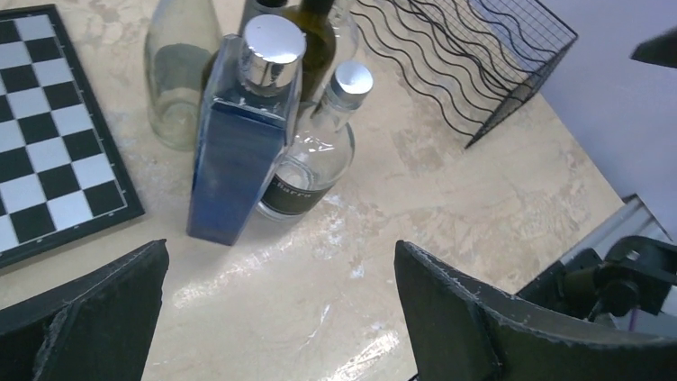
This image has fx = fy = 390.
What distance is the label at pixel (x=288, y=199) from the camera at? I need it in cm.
Approximately 42.5 cm.
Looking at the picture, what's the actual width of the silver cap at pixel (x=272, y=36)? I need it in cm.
Approximately 3.2 cm.
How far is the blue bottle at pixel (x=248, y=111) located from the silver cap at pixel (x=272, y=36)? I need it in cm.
Approximately 4.4 cm.
